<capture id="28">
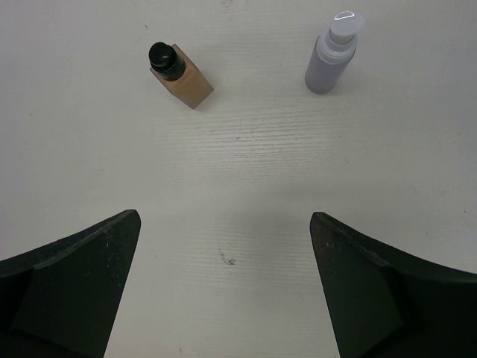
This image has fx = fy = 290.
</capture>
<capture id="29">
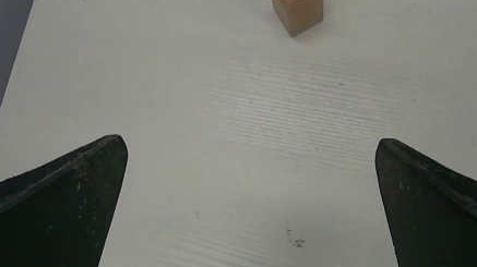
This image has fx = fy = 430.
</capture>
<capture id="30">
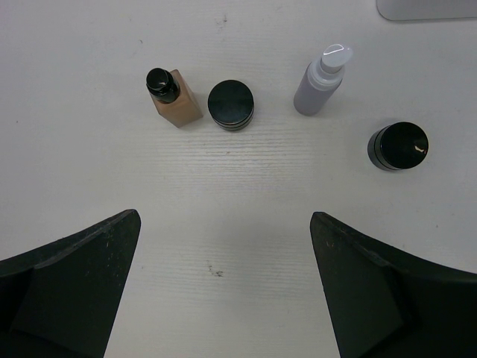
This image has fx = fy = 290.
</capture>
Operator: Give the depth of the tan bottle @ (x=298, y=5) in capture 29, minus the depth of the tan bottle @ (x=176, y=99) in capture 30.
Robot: 5.2 cm
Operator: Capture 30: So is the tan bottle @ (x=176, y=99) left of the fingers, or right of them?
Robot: left
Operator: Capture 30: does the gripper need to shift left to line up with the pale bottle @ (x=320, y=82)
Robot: no
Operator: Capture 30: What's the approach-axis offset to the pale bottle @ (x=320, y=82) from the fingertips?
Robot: 12.2 cm
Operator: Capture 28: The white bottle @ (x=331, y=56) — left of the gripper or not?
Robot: no
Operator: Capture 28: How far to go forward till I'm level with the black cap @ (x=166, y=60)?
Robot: 12.2 cm
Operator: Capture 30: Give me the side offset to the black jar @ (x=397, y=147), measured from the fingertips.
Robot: 15.6 cm right
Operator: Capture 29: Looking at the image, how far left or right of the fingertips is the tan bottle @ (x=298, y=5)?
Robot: 2.7 cm right
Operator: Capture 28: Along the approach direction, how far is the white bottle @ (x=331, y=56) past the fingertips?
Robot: 12.0 cm
